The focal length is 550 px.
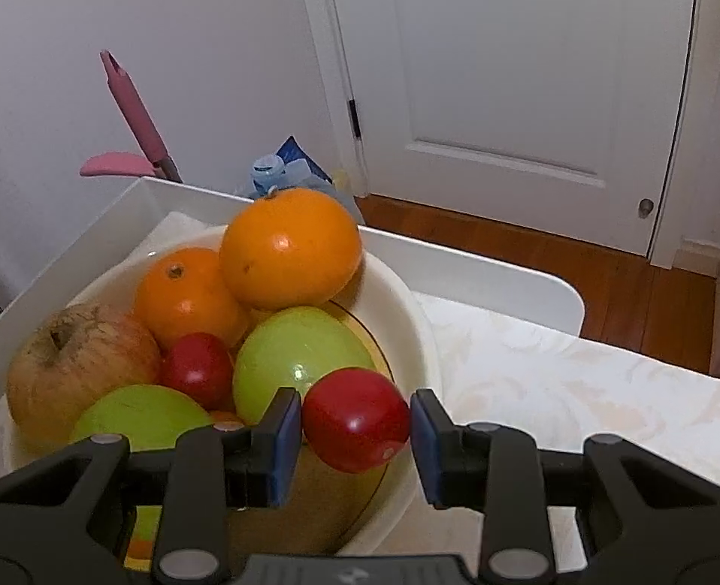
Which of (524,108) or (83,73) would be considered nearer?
(83,73)

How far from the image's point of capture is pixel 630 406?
0.220 metres

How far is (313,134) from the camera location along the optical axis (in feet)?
4.342

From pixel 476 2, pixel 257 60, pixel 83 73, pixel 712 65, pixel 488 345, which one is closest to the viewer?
pixel 488 345

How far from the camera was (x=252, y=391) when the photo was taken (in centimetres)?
20.5

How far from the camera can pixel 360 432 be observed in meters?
0.136

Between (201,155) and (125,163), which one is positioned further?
(201,155)

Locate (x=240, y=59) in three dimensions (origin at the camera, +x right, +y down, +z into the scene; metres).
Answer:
(-0.235, -0.459, 1.025)

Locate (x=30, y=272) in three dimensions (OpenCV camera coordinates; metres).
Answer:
(-0.498, -0.025, 0.745)

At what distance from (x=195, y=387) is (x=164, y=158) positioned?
34.1 centimetres

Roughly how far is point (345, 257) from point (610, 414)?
0.132 m

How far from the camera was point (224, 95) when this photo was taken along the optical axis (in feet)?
3.340

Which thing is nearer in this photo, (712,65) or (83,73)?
(83,73)

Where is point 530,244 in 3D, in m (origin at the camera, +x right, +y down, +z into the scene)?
(0.416, -0.116, 1.327)

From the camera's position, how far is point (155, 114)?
88.3 cm

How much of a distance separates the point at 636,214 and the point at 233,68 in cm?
92.5

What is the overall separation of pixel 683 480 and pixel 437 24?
45.06 inches

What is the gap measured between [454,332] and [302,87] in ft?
3.602

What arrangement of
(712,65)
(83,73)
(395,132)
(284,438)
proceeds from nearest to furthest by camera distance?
(284,438), (83,73), (712,65), (395,132)

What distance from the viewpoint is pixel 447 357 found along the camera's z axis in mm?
255

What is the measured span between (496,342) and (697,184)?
1.037 meters

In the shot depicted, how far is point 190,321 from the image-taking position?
0.786 ft

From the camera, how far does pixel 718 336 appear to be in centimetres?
101.5
